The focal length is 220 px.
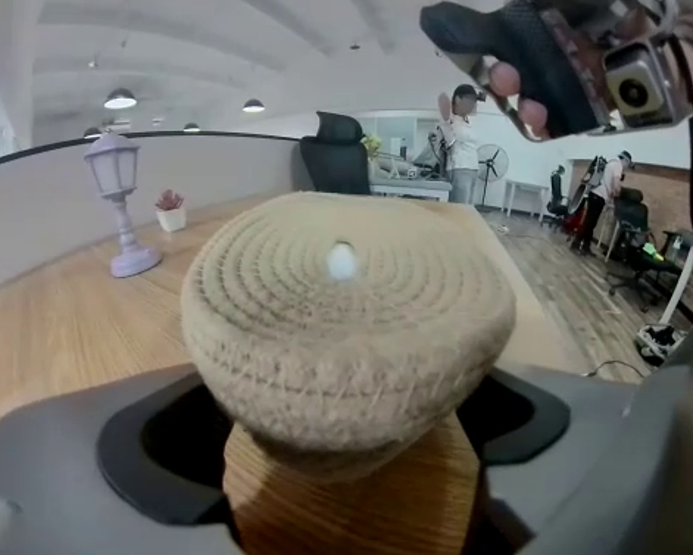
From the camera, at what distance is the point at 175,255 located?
293 mm

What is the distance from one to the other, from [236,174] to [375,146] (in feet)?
3.528

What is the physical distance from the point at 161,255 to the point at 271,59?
6.540 meters

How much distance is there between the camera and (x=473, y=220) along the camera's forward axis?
18.66 inches

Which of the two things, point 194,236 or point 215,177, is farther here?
point 215,177

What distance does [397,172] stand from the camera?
156.3 centimetres

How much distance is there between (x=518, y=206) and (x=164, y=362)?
579.6cm

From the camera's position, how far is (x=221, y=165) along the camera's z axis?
26.20 inches

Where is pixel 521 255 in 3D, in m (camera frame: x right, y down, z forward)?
(2.104, -0.226, 2.249)

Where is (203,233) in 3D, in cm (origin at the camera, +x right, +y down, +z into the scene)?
(-28.3, -8.3, 39.2)

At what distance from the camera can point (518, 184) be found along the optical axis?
12.210ft

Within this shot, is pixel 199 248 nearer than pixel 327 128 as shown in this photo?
Yes

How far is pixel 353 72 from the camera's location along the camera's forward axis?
4.123 metres

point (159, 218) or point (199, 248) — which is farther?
point (159, 218)

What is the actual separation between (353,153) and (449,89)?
4818mm

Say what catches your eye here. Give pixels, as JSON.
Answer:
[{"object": "woven lid", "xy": [346, 309]}]

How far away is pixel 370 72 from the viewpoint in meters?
4.039

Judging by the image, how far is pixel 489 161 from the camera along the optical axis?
378.9cm
